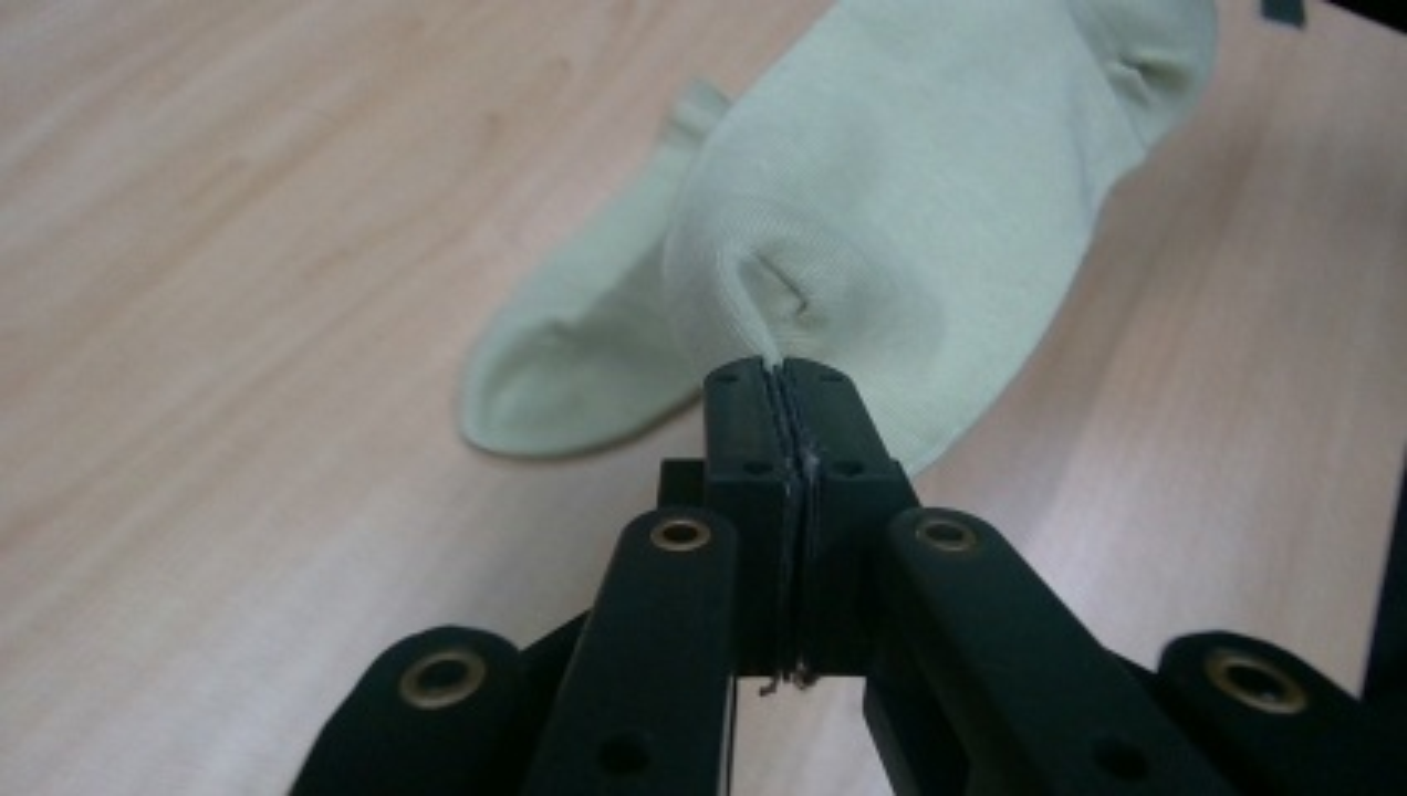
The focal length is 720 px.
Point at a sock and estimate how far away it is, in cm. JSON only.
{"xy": [910, 164], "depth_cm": 13.1}
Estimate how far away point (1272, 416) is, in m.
0.251
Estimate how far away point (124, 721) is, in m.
0.186
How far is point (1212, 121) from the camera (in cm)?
32.2
